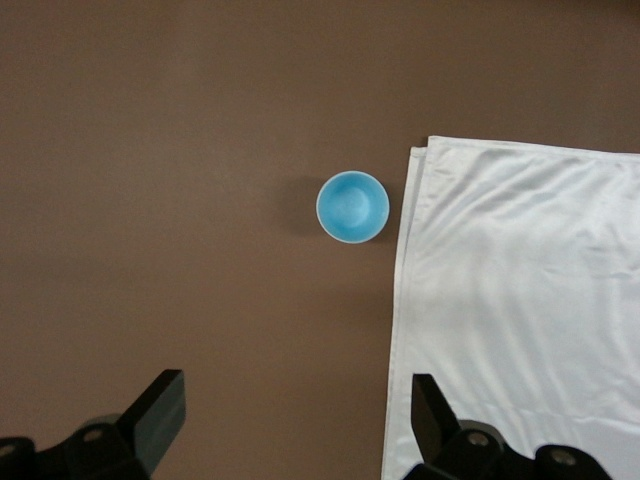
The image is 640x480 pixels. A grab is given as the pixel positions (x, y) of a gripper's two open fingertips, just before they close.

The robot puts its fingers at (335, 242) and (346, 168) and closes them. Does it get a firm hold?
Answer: Yes

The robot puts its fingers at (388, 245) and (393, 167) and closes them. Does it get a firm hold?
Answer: No

